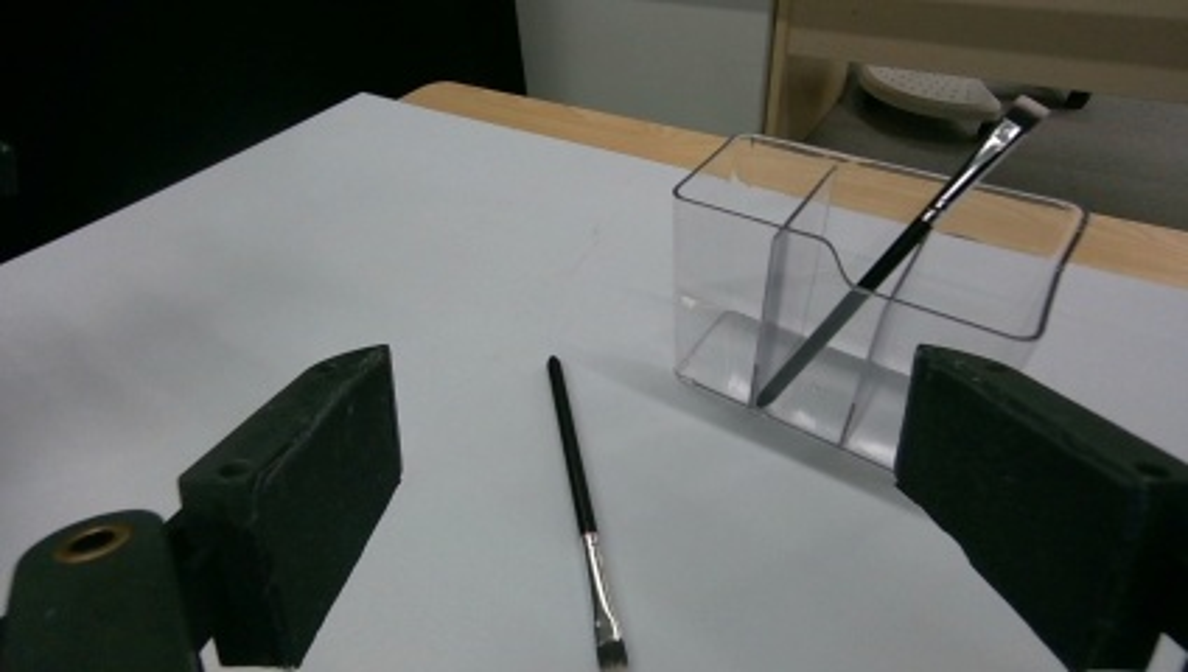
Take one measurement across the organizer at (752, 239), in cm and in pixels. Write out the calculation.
True span ≈ 12.4 cm
Edges: (676, 269), (1032, 346)
Span in pixels = √((1032 - 676)² + (346 - 269)²) = 364 px
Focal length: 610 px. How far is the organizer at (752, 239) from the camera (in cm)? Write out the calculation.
Depth = focal length × true span / span in pixels = 610 × 12.4 / 364 = 20.8 cm
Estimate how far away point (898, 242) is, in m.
0.23
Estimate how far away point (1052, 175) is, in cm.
148.1
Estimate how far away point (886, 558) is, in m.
0.22
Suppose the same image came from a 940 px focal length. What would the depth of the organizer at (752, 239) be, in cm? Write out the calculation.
Depth = focal length × true span / span in pixels = 940 × 12.4 / 364 = 32.0 cm
